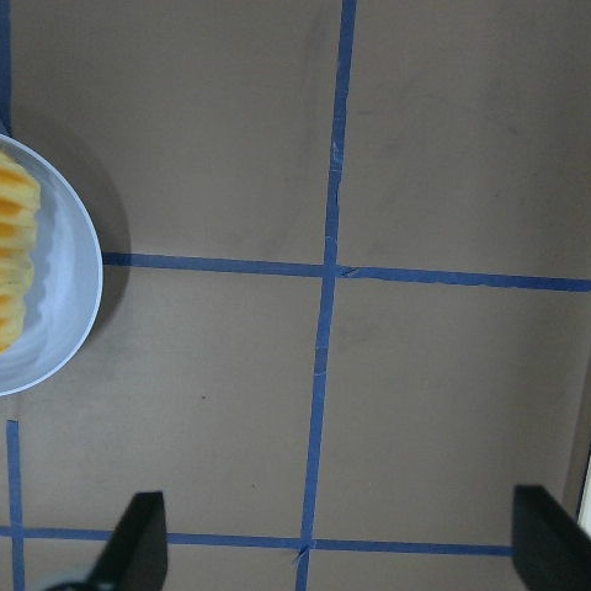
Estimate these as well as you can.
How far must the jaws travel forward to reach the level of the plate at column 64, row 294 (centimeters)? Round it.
Approx. 28 cm.

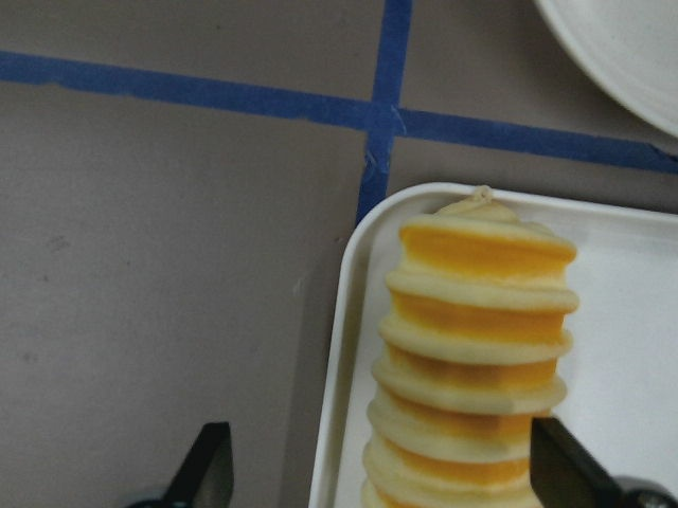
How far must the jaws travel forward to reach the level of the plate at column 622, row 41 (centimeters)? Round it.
Approx. 3 cm.

